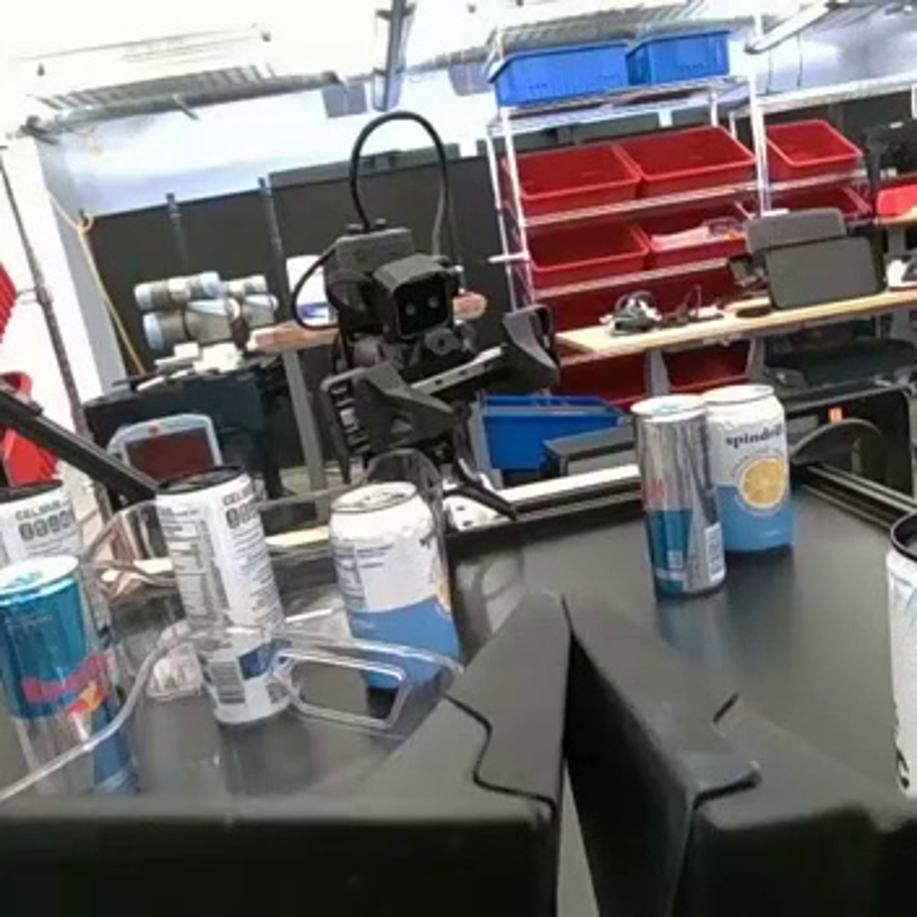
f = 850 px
**When adding a border on one side to centre the white can at 743,407, which side gets the border, right or left?**
right

**If the white can at 743,407 is the target, which direction of camera turn would correct the aim, left or right?**
right

**Of two statements, 'the silver-topped blue soda can at 678,498 is left of the centre' and 'the silver-topped blue soda can at 678,498 is right of the centre', which is true, the second or the first?**
the second

